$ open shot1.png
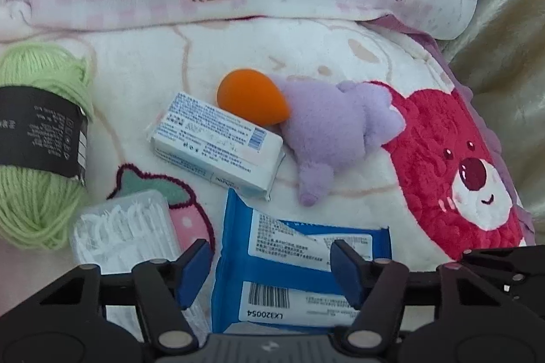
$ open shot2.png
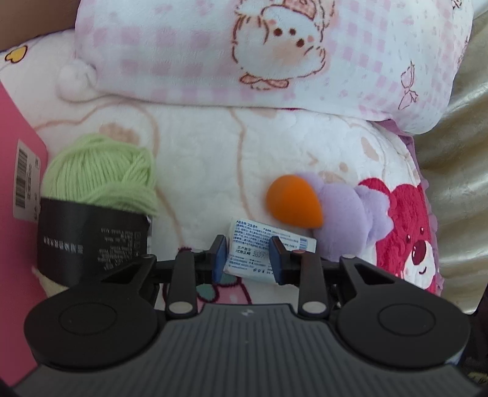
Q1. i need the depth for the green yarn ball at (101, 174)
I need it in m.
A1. 0.095 meters or so.

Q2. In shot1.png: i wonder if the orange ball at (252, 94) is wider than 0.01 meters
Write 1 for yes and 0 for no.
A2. 1

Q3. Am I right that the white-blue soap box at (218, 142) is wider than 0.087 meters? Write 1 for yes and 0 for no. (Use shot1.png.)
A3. 0

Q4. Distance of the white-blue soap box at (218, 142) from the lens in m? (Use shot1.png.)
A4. Looks like 0.197 meters.

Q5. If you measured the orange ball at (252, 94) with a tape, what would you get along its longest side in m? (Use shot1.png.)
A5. Probably 0.052 meters.

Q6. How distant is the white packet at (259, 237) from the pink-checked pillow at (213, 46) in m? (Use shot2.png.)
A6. It comes to 0.147 meters.

